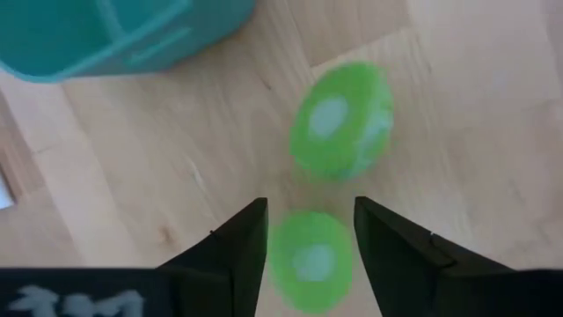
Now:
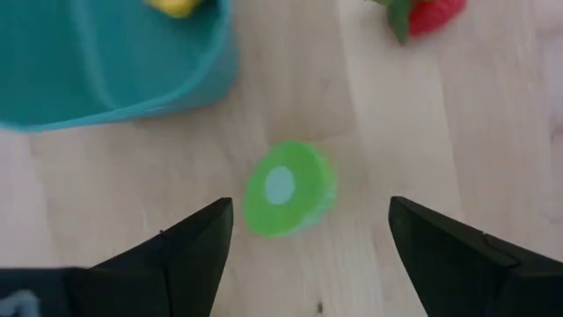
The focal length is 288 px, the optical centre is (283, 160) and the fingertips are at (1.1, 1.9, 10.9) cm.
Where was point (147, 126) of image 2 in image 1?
[175, 73]
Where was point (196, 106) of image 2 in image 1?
[223, 34]
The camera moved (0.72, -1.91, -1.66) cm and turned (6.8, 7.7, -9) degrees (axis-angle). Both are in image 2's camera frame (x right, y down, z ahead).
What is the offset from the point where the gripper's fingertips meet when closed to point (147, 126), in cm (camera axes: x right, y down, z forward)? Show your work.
Match in image 1: (175, 73)
Lens distortion: small
Without the rotation = (175, 73) rotated by (-6.8, -7.7, 9) degrees = (146, 86)
Parallax in y = 86 - 126 = -40 px
Pixels from centre = 86 - 160 = -74 px
Depth = (focal length * move down - pixels from centre * move ahead) / parallax = (288 * (-1.91) - (-74) * (-1.66)) / (-40) = (-550.08 - 122.84) / (-40) = -672.92 / (-40) = 16.8 cm
Right of the camera = (x - centre x) * depth / focal length = (147 - 283) * 16.8 / 288 = -7.9 cm
Down from the camera = (y - centre y) * depth / focal length = (126 - 160) * 16.8 / 288 = -2.0 cm
Offset = (right, down, depth) - fingertips = (-7.9, -2.0, 16.8) - (1.1, 1.9, 10.9) = (-9.0, -3.9, 5.9) cm
Is that point where the fingertips would close? no
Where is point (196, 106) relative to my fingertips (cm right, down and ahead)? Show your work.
Match in image 1: (223, 34)
Lens distortion: small
Without the rotation = (223, 34) rotated by (-6.8, -7.7, 9) degrees = (203, 59)
Parallax in y = 59 - 106 = -47 px
Pixels from centre = 59 - 160 = -101 px
Depth = (focal length * move down - pixels from centre * move ahead) / parallax = (288 * (-1.91) - (-101) * (-1.66)) / (-47) = (-550.08 - 167.66) / (-47) = -717.74 / (-47) = 15.3 cm
Right of the camera = (x - centre x) * depth / focal length = (196 - 283) * 15.3 / 288 = -4.6 cm
Down from the camera = (y - centre y) * depth / focal length = (106 - 160) * 15.3 / 288 = -2.9 cm
Offset = (right, down, depth) - fingertips = (-4.6, -2.9, 15.3) - (1.1, 1.9, 10.9) = (-5.7, -4.8, 4.4) cm
Is that point where the fingertips would close? no
